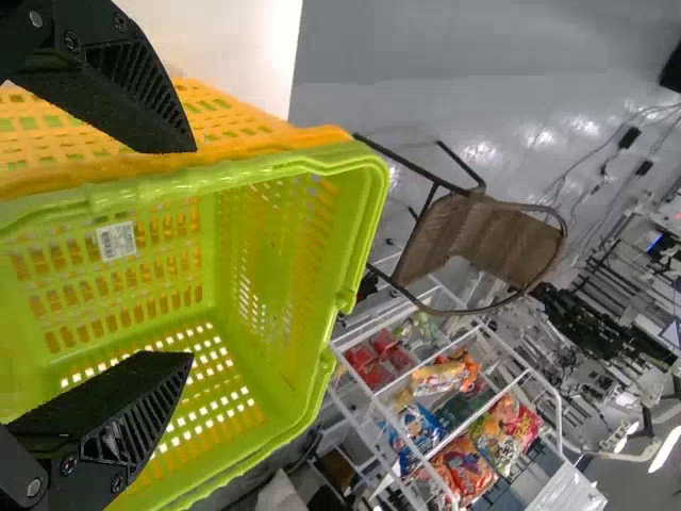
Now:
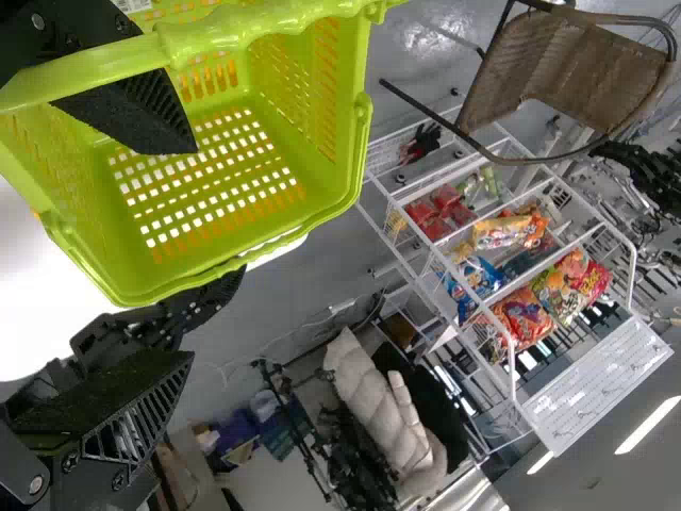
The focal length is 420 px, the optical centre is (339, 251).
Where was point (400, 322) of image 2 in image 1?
[338, 460]
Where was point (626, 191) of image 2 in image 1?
[543, 325]
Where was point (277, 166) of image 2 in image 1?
[235, 385]
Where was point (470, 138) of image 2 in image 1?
[406, 291]
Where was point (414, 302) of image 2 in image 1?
[352, 439]
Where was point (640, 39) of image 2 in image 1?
[538, 200]
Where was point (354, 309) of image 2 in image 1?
[290, 447]
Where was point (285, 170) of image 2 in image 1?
[244, 390]
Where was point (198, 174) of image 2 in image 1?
hidden
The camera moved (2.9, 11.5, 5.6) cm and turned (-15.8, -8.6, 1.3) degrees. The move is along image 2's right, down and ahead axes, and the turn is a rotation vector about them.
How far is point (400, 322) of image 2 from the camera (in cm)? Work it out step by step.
Same point in image 1: (338, 460)
Lens distortion: small
Without the rotation = (338, 460) rotated by (15.8, 8.6, -1.3) degrees = (402, 331)
Parallax in y = 331 - 322 = 9 px, too small to triangulate
Depth: about 401.8 cm
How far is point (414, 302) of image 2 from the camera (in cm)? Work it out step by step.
Same point in image 1: (352, 439)
Lens distortion: small
Without the rotation = (352, 439) rotated by (15.8, 8.6, -1.3) degrees = (415, 313)
Parallax in y = 313 - 302 = 11 px
Pixels from centre = 313 - 251 = 62 px
Depth = (focal length * move down - pixels from centre * move ahead) / parallax = (420 * 11.5 - 62 * 5.6) / 11 = (4830 - 347.2) / 11 = 4482.8 / 11 = 407.5 cm
